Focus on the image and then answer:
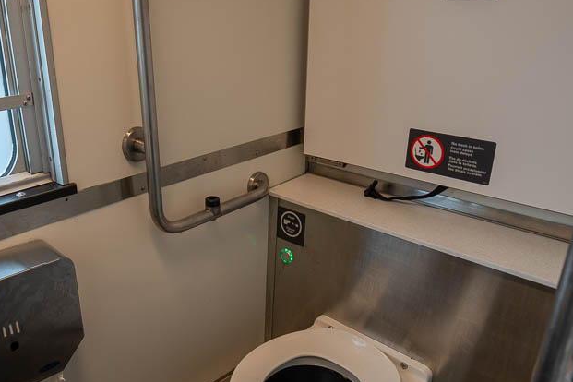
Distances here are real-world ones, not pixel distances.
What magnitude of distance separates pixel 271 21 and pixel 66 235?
0.89 metres

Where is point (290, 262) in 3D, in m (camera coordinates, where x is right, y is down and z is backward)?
(0.00, 0.25, -1.80)

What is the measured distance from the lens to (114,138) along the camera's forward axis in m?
1.24

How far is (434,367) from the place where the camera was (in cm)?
152

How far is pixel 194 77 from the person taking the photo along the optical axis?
1.39m

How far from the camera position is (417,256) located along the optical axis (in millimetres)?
1484

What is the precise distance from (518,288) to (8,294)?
1162mm

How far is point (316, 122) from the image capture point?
5.59 ft

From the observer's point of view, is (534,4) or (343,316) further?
(343,316)

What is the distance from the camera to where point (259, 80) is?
1.61 metres

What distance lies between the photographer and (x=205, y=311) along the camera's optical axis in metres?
1.67

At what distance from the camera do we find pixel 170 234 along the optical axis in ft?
4.79

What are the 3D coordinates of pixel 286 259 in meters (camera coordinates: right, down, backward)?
(-0.01, 0.24, -1.81)

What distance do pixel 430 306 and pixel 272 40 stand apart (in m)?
0.91

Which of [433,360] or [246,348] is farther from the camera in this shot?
[246,348]

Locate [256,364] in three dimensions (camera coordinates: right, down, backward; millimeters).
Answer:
(-94, 498, -1457)

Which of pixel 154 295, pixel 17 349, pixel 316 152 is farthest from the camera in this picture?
pixel 316 152

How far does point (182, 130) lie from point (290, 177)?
21.8 inches

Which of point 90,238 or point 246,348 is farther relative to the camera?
point 246,348

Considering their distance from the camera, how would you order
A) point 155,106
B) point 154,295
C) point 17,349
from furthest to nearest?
point 154,295 → point 155,106 → point 17,349

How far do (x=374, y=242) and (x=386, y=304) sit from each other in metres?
0.19

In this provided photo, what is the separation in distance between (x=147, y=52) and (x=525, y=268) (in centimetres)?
101

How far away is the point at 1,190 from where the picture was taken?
107 cm
